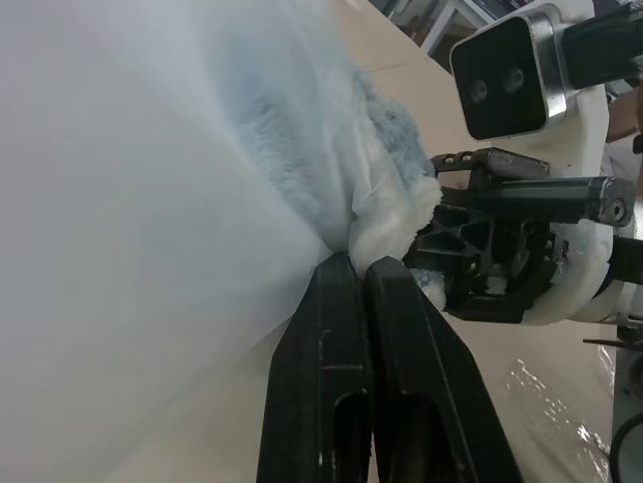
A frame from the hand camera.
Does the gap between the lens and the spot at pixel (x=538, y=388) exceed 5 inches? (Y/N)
Y
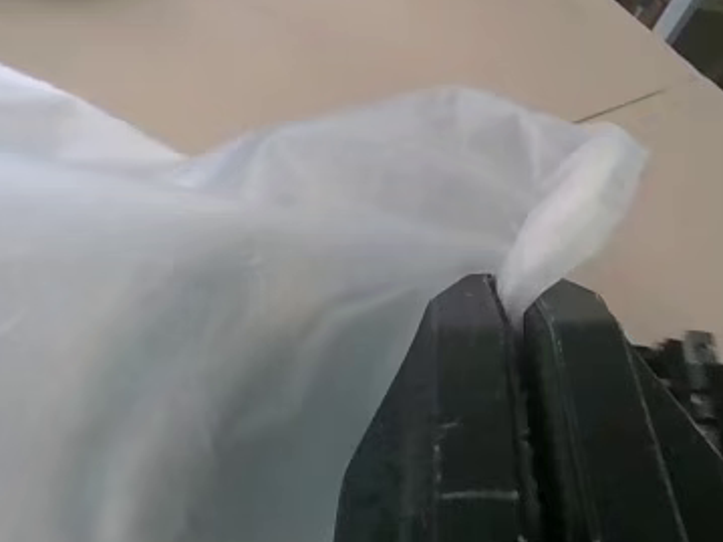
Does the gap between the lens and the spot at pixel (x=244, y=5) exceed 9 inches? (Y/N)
Y
